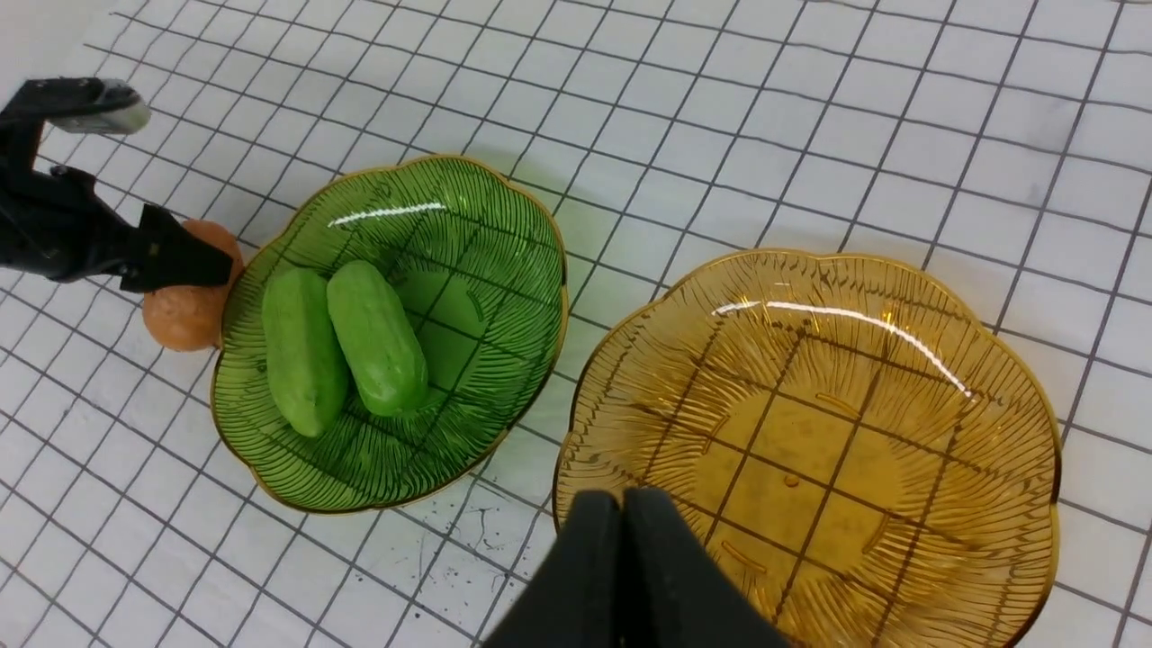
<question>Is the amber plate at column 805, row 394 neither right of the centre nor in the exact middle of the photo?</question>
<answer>no</answer>
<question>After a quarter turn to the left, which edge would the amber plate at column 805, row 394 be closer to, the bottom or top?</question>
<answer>top</answer>
